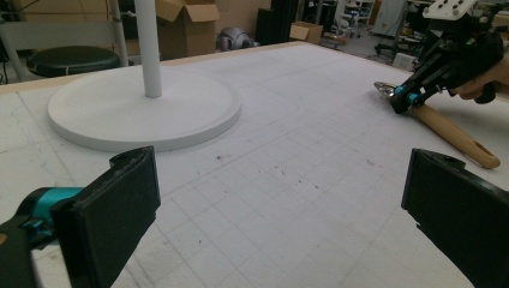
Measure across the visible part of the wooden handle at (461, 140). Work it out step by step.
Real size ~ 11.0 cm
Edges: (418, 107), (496, 167)
Apparent size = sqrt((496 - 418)**2 + (167 - 107)**2) = 98 px
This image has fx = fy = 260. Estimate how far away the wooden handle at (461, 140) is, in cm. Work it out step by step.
Distance = focal length * real size / apparent size = 260 * 11.0 / 98 = 29.2 cm
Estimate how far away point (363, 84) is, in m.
0.47
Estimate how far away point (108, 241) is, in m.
0.06
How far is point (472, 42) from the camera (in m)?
0.31
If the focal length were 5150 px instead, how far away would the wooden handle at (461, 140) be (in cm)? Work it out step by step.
Distance = focal length * real size / apparent size = 5150 * 11.0 / 98 = 578.1 cm
